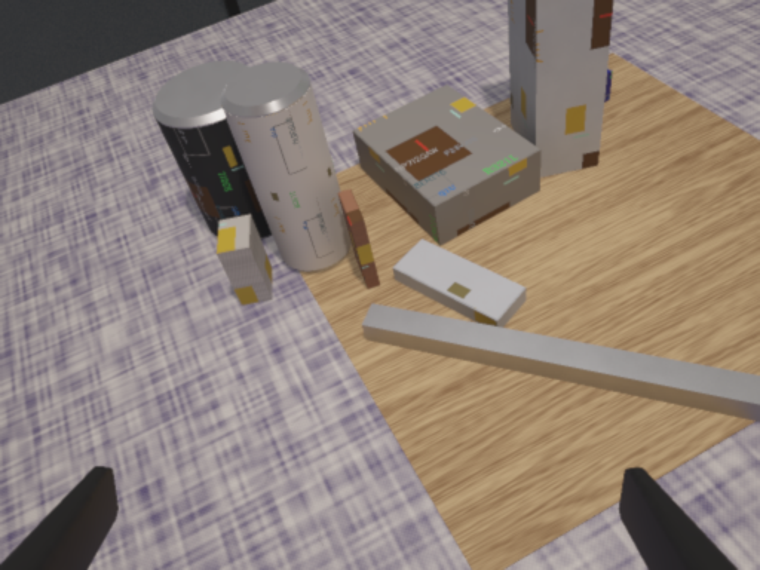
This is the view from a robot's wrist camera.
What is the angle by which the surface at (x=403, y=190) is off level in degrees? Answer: 90
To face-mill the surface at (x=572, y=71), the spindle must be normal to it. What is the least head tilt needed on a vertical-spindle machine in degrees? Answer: 90
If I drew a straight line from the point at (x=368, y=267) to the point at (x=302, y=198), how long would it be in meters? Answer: 0.062
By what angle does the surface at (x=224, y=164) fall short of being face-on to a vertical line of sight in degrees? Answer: 90
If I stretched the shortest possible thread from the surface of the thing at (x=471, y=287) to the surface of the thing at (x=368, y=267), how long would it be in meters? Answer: 0.010
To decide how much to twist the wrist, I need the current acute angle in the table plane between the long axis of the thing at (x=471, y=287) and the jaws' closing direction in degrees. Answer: 41
